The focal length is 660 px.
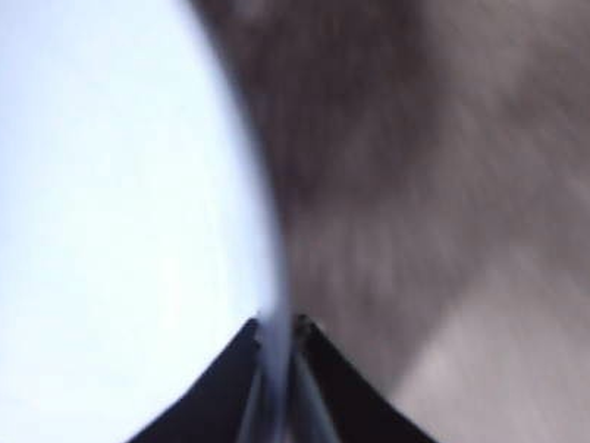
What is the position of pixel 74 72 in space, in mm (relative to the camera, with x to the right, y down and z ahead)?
(-51, -34, 150)

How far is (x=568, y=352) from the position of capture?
14.4 centimetres

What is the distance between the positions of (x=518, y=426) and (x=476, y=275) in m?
0.04

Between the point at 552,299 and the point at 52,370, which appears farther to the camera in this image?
the point at 52,370

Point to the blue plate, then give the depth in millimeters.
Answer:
(27, 151), 162 millimeters

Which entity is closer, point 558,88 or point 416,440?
point 416,440

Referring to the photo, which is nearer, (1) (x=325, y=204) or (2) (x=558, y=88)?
(2) (x=558, y=88)

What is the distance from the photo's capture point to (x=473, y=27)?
0.424ft

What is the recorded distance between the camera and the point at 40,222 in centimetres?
16.7

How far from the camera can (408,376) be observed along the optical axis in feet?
0.52

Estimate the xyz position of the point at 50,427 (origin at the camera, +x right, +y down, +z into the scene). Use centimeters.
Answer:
(-6.7, 5.7, 18.3)

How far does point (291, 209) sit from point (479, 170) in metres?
0.04

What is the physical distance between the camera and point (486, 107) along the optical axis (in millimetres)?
133

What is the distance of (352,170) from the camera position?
0.479ft

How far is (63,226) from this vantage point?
0.539 feet

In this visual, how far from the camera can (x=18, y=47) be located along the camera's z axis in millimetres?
154

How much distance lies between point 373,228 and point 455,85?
0.118 feet

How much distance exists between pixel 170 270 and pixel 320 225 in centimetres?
3.7
